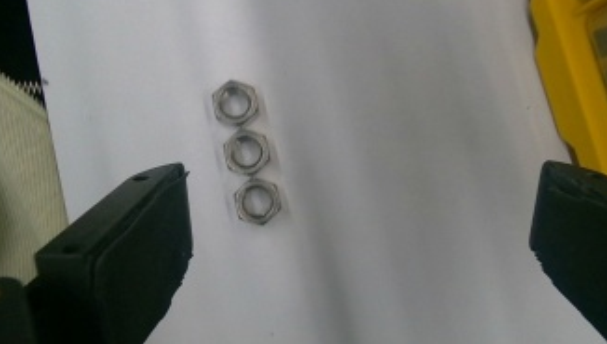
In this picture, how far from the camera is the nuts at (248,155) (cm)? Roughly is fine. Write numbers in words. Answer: Twenty centimetres.
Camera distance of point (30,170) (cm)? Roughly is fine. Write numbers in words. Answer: Twenty-two centimetres.
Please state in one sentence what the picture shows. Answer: The picture shows three metal nuts in a line on a white surface, viewed between two dark gripper fingers.
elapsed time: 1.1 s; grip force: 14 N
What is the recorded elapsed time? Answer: 1.1 s
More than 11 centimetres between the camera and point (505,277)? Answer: Yes.
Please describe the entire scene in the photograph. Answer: Three silver metal nuts lie in a row on a white surface. Two dark gripper fingers extend into view from the left and right edges. A yellow object is partly visible at the upper right, and a pale ribbed material appears at the left edge.
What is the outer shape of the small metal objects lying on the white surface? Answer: Hexagonal
